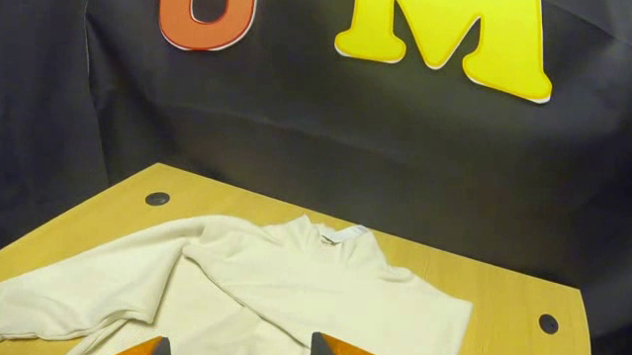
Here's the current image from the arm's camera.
> Compute the depth of point (282, 169) in camera coordinates.
67.5 cm
> camera distance: point (469, 153) less than point (107, 120)? True or false?
true
> What depth does the camera see point (92, 123) at?
77.7 cm
> Can you measure point (80, 98) to point (92, 123)?
9.9 cm
